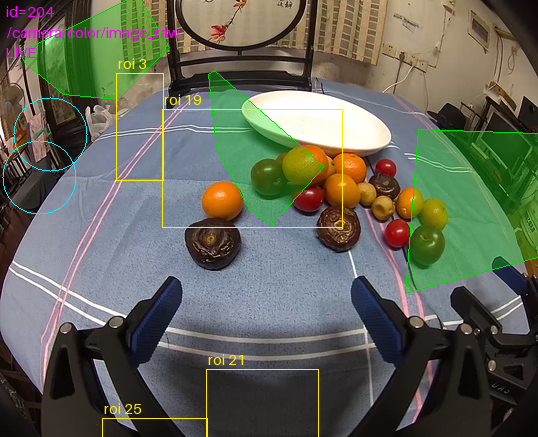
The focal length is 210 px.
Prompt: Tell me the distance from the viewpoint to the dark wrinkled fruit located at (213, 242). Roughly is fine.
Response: 160mm or so.

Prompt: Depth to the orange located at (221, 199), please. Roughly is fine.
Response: The depth is 177mm.

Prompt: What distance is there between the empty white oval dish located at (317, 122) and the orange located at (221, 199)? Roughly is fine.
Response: About 267mm apart.

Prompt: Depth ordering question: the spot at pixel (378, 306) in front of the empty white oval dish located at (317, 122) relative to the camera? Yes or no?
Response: Yes.

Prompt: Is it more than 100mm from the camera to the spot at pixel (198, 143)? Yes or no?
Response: Yes.

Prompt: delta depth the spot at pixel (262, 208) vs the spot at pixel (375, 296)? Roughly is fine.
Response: 130mm.

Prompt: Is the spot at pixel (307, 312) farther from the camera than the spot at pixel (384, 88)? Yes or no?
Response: No.

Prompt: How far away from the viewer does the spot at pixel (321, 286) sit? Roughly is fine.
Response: Looks like 159mm.

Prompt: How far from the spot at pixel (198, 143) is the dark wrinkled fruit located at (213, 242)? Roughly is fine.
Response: 199mm

